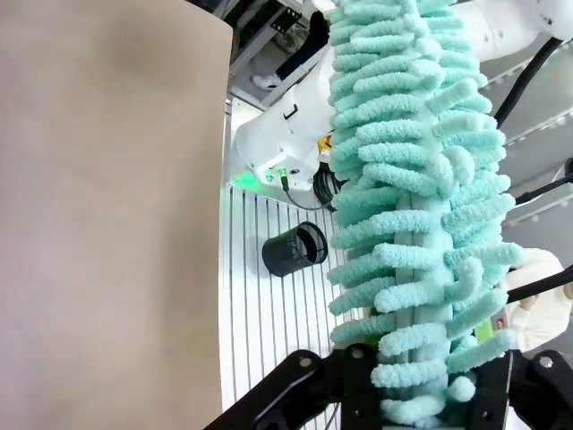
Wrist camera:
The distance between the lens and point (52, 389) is 0.219 metres.
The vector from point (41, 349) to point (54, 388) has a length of 0.039 metres.
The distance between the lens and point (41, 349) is 0.229 metres.
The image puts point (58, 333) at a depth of 0.249 metres.
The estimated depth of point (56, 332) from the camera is 0.248 metres.
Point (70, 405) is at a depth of 0.227 metres.
